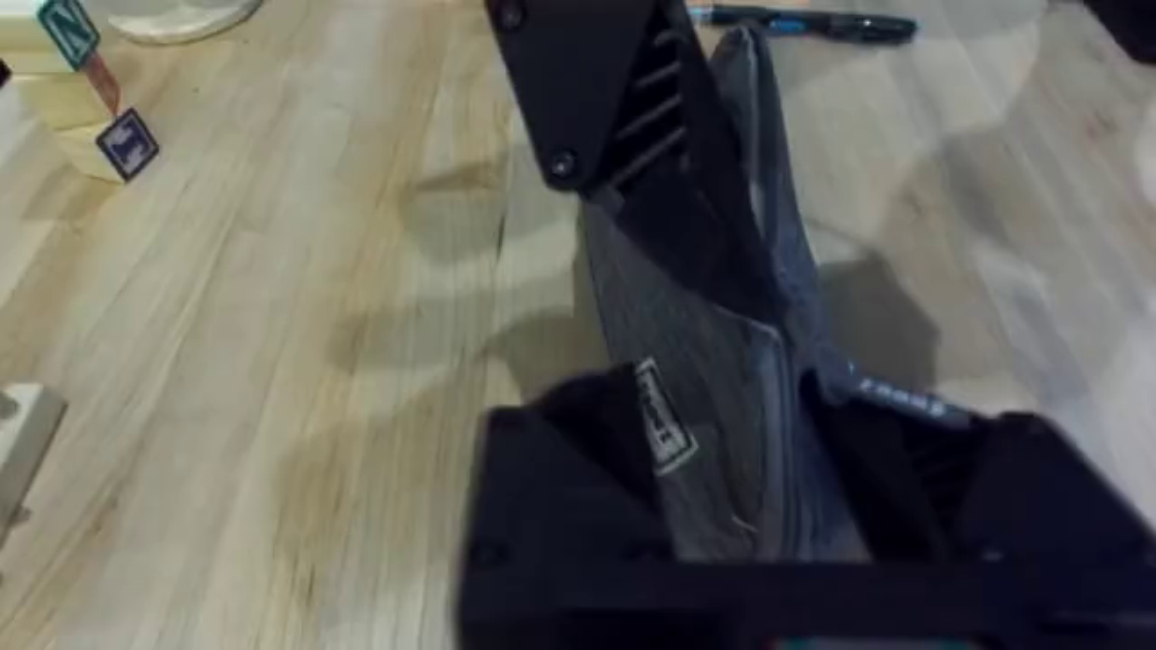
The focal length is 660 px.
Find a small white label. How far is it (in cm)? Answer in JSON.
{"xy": [672, 441], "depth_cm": 21.0}
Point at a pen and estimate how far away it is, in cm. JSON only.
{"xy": [853, 27], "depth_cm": 41.6}
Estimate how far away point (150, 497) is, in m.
0.250
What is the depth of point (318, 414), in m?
0.270
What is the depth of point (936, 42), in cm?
41.8
